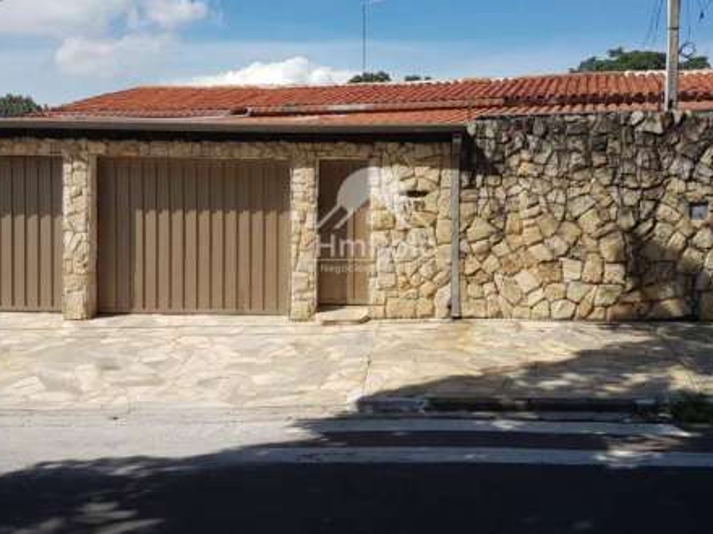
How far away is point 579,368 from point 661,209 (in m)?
3.30

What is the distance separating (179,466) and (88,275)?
588 centimetres

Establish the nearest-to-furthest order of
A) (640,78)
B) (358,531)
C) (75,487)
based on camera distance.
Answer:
(358,531)
(75,487)
(640,78)

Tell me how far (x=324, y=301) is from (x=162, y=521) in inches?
269

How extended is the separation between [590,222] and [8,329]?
297 inches

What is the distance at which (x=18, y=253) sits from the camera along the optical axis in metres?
11.5

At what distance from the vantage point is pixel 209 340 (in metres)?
10.2

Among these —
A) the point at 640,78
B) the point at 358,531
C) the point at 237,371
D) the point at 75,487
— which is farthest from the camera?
the point at 640,78

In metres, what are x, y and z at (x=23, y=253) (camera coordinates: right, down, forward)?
(-4.49, -0.19, 11.47)

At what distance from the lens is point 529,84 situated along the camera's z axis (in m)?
16.7

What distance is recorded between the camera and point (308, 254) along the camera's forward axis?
10967 mm

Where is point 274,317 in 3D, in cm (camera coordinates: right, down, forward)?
(-109, 68, 1131)

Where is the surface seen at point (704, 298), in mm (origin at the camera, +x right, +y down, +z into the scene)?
(4420, 400, 10667)

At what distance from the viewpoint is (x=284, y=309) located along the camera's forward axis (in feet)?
37.3

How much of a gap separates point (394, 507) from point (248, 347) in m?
5.25

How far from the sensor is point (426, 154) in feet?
35.6

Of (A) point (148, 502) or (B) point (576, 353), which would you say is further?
(B) point (576, 353)

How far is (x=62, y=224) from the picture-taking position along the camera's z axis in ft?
37.2

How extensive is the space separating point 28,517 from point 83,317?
6.55 m

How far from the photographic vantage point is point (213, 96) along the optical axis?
58.5 ft

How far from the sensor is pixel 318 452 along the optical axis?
6090mm

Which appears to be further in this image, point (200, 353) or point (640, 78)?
point (640, 78)

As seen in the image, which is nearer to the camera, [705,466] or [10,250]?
[705,466]
